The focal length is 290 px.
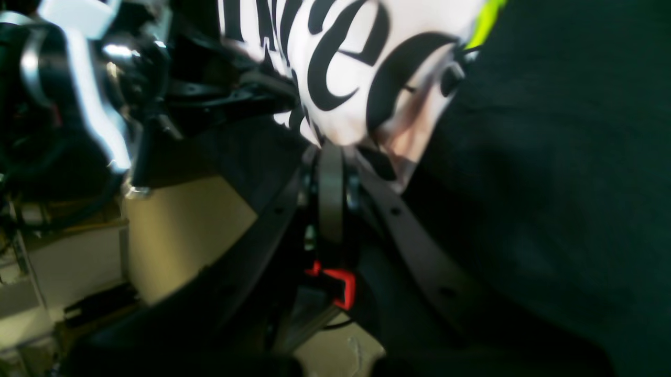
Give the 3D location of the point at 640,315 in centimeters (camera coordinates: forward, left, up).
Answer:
(12.3, -13.4, -5.6)

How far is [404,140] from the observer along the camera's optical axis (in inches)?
6.78

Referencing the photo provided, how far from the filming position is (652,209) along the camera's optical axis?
114 millimetres

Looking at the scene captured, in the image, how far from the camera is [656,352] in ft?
0.401

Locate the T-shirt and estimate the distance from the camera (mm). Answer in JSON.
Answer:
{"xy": [357, 63], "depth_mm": 177}

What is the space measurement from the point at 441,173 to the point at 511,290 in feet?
0.242

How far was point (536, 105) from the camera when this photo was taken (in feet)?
0.429

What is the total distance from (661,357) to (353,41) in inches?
8.56

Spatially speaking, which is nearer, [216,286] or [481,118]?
[216,286]

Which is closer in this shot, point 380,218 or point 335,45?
point 380,218

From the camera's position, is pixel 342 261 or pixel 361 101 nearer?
pixel 342 261

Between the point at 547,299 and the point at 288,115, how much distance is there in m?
0.207

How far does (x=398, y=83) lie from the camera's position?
165mm

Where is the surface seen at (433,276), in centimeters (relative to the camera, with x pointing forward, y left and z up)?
(6.1, -2.1, -1.9)

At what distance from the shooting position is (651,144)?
111 millimetres

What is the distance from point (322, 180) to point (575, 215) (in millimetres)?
120

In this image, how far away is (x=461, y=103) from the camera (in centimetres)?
15.1

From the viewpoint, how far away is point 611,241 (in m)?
0.125
